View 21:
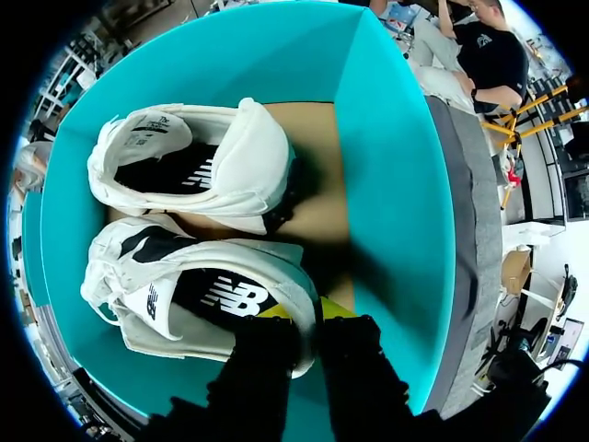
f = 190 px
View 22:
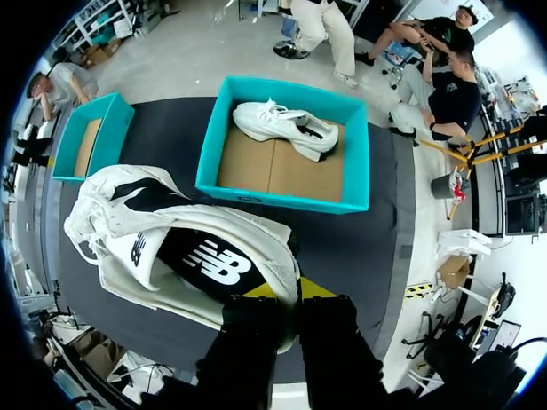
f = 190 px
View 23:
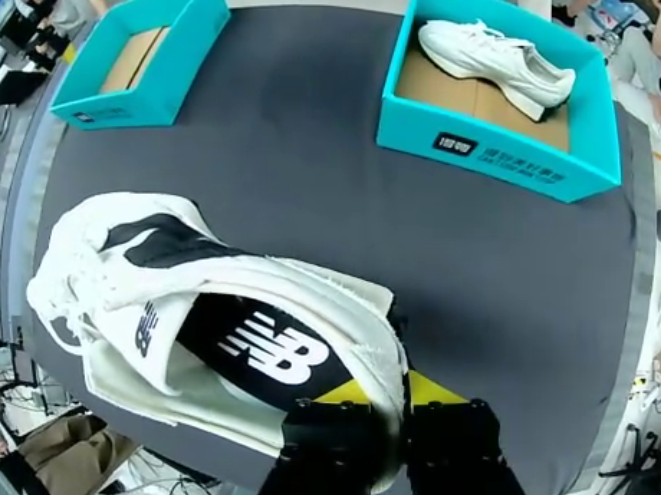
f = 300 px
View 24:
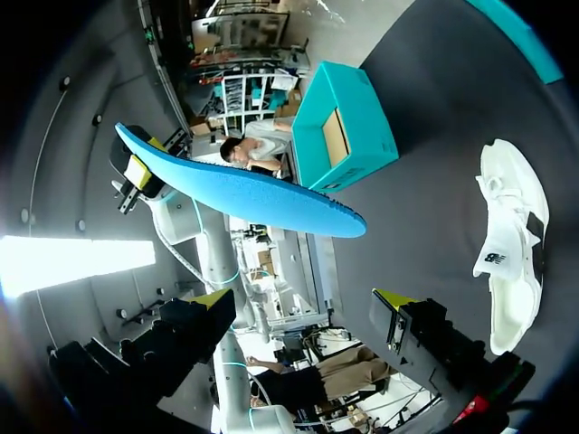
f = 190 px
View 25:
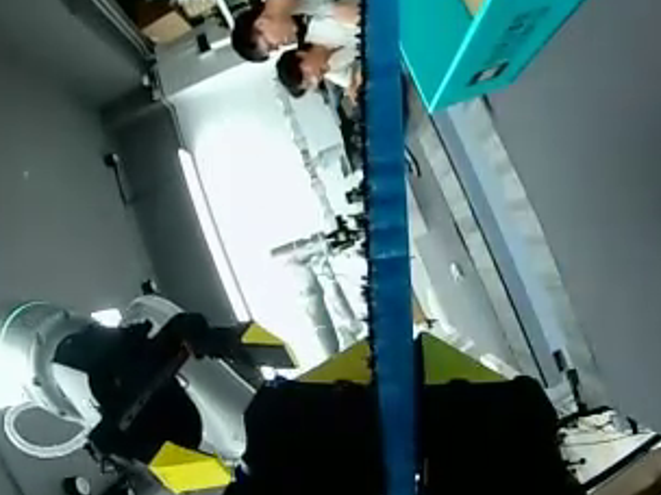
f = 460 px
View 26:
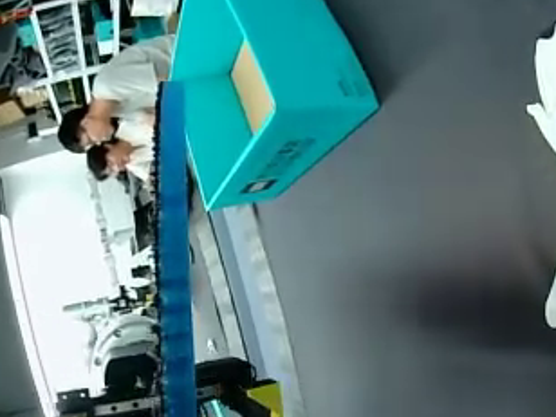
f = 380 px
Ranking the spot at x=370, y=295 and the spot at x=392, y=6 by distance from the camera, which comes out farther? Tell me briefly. The spot at x=370, y=295 is farther.
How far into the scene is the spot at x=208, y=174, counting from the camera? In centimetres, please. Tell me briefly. Roughly 71.5 centimeters from the viewpoint.
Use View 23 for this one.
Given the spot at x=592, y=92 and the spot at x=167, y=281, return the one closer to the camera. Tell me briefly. Pretty sure it's the spot at x=167, y=281.
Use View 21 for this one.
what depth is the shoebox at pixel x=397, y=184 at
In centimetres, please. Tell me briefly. I'd estimate 9.9 centimeters.
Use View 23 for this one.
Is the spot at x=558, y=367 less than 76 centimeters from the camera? yes
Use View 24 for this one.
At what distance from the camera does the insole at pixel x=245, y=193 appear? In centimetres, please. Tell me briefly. It's 11.4 centimeters away.
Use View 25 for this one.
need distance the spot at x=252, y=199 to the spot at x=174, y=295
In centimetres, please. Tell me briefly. Straight line: 142.0 centimeters.
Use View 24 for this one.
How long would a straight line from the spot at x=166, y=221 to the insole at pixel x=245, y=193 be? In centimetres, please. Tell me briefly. Looks like 31.9 centimeters.
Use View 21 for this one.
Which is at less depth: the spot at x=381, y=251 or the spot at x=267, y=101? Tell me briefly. Closer: the spot at x=381, y=251
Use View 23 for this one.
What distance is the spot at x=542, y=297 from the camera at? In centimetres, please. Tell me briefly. It's about 41.2 centimeters away.
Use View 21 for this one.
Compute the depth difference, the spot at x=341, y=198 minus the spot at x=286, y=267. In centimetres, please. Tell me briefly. 9.3 centimeters, approximately.
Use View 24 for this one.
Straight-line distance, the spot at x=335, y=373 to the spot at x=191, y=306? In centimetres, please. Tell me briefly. About 143.0 centimeters.
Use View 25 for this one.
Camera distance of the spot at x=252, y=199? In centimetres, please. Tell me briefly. Roughly 482.3 centimeters.
